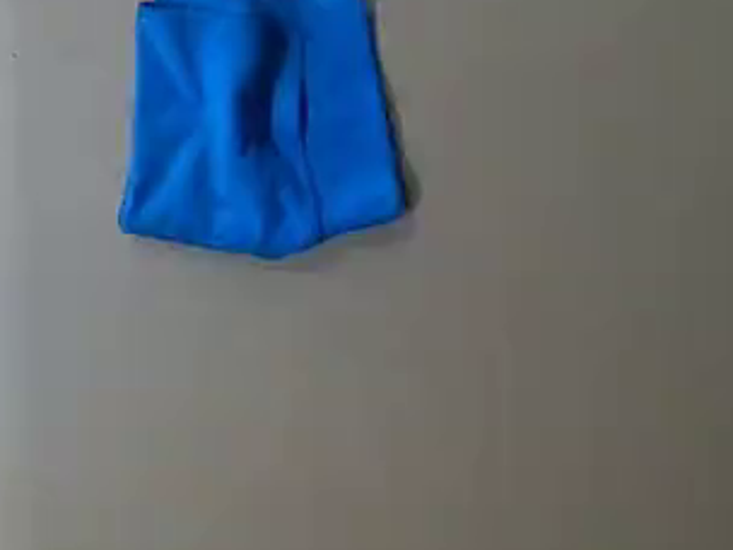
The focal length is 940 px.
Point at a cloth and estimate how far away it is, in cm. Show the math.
Pixel: (261, 143)
Opposite edges: (137, 96), (378, 61)
Apparent size = √((378 - 137)² + (96 - 61)²) = 244 px
True size ≈ 13.8 cm
Distance from the camera = focal length × true size / apparent size = 940 × 13.8 / 244 = 53.2 cm
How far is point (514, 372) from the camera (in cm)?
58.1
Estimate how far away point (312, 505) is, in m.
0.604
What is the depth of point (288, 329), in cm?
57.5
